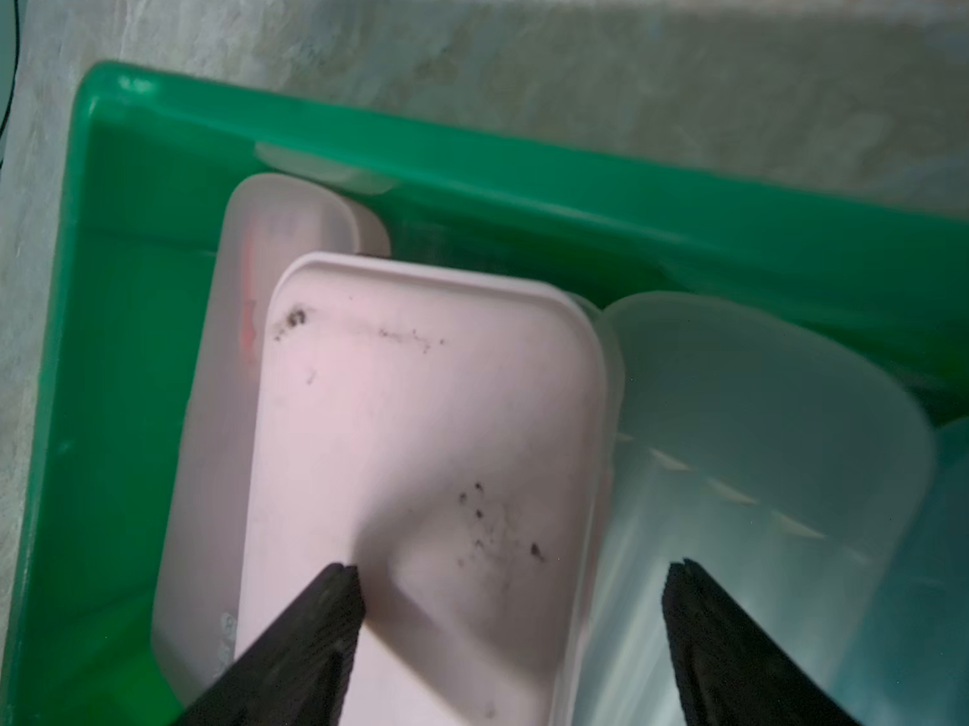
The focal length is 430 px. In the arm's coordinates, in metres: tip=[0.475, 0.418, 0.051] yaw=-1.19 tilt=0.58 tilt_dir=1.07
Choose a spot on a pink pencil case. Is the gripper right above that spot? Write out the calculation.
Pink pencil case: pixel (424, 427)
Spot straight below the gripper: (500, 588)
Gap right in the picture ≈ -0.014 m
Gap up in the picture ≈ 0.033 m
Picture right, in the arm's axes = (cos(yaw), sin(yaw)) = (cos(-1.19), sin(-1.19)) = (0.372, -0.928)
Picture up, in the arm's axes = (-sin(yaw), cos(yaw)) = (0.928, 0.372)
Move = gap right · picture right + gap up · picture up = -0.014 · (0.372, -0.928) + 0.033 · (0.928, 0.372) = (0.025, 0.025) m
Target = tip + move = (0.475, 0.418) + (0.025, 0.025) = (0.500, 0.443) m
Length of the move = √(0.025² + 0.025²) = 0.035 m
Lined up (within 0.02 m)? 0.035 ≥ 0.02, so no
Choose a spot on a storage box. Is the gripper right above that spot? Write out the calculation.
Storage box: pixel (79, 360)
Spot straight below the gripper: (500, 588)
Gap right in the picture ≈ -0.165 m
Gap up in the picture ≈ 0.041 m
Picture right, in the arm's axes = (cos(yaw), sin(yaw)) = (cos(-1.19), sin(-1.19)) = (0.372, -0.928)
Picture up, in the arm's axes = (-sin(yaw), cos(yaw)) = (0.928, 0.372)
Move = gap right · picture right + gap up · picture up = -0.165 · (0.372, -0.928) + 0.041 · (0.928, 0.372) = (-0.023, 0.168) m
Target = tip + move = (0.475, 0.418) + (-0.023, 0.168) = (0.452, 0.586) m
Length of the move = √((-0.023)² + 0.168²) = 0.170 m
Lined up (within 0.02 m)? 0.170 ≥ 0.02, so no
